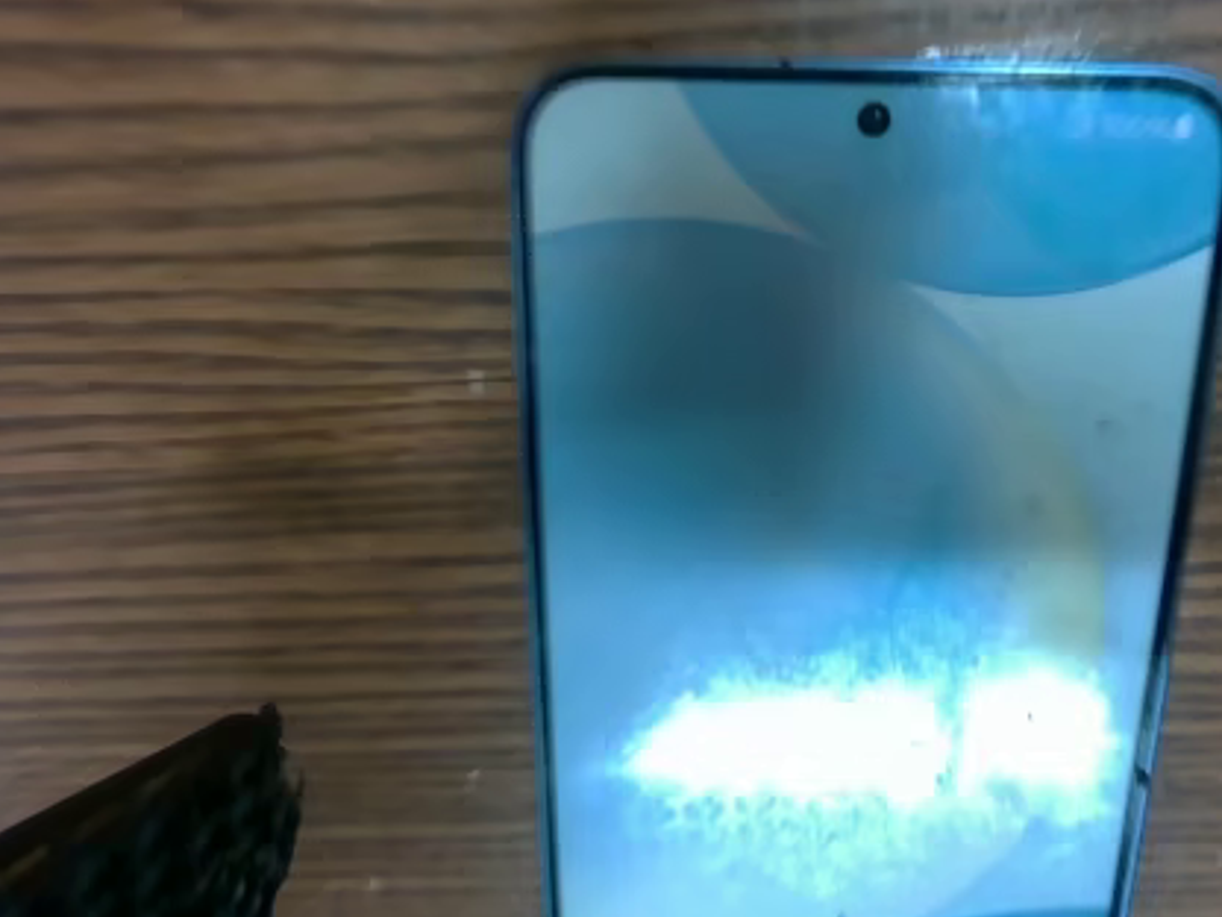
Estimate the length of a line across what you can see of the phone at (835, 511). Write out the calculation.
Physical span ≈ 8.0 cm
Edge pixels: (530, 511), (1188, 511)
Apparent span = 1188 - 530 = 658 px
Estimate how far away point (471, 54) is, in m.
0.105
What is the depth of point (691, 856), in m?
0.128
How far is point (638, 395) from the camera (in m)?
0.110
